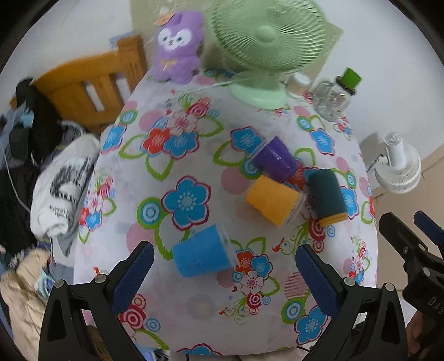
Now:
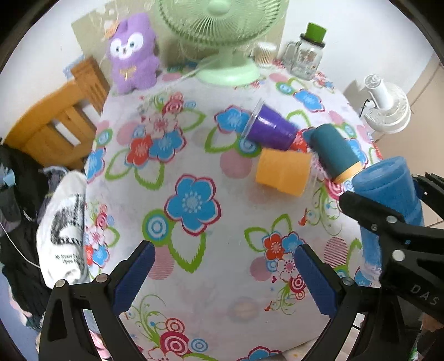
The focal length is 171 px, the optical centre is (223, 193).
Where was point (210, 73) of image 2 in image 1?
[241, 89]
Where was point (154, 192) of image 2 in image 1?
[157, 182]
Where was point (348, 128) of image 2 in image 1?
[351, 177]
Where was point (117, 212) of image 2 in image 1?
[120, 187]
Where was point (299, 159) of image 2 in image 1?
[288, 194]
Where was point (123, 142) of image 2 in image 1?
[144, 128]
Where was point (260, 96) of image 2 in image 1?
[278, 125]
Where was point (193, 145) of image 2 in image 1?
[204, 152]
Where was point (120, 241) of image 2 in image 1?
[115, 213]
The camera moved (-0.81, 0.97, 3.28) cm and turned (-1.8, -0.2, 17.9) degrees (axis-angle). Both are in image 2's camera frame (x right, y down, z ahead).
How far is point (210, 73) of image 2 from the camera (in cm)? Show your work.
Same point in image 1: (241, 89)
Lens distortion: too large to triangulate
Depth by eye ≈ 34.7 cm
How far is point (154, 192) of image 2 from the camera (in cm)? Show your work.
Same point in image 1: (157, 182)
Lens distortion: small
Corrected for the turn = (157, 182) rotated by (1.8, 0.2, -17.9) degrees = (157, 197)
Shift in y = 197 - 192 = 5 px, too small to triangulate
Depth by eye ≈ 26.3 cm
